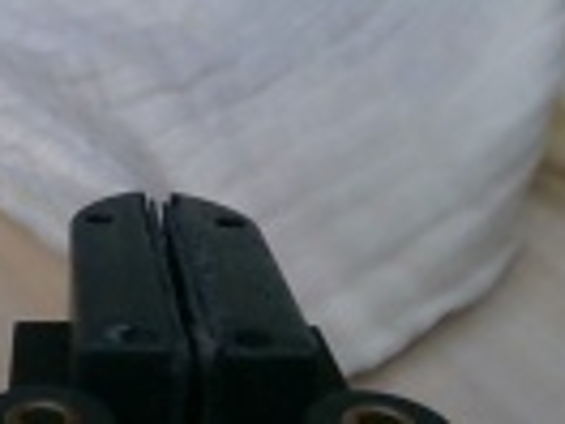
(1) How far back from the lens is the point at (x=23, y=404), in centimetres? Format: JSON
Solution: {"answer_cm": 7.0}
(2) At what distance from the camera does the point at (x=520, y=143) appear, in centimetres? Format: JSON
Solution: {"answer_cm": 17.0}
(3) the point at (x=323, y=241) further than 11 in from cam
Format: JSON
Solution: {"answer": false}
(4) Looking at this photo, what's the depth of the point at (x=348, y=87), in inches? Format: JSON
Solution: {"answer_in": 6.9}
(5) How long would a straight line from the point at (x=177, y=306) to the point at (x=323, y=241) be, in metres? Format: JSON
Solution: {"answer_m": 0.071}
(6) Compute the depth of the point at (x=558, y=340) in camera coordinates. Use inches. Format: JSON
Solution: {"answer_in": 6.4}
